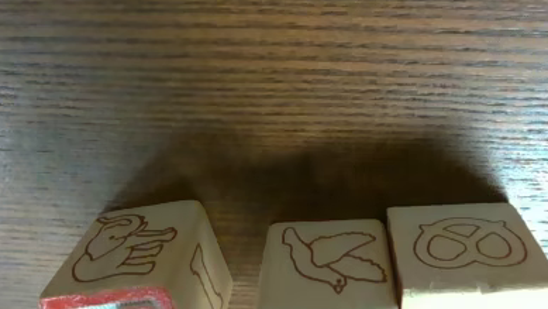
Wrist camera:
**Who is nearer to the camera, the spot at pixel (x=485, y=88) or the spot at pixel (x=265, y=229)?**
the spot at pixel (x=485, y=88)

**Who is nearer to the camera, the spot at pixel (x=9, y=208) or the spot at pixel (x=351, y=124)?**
the spot at pixel (x=351, y=124)

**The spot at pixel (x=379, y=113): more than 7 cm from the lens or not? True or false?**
true

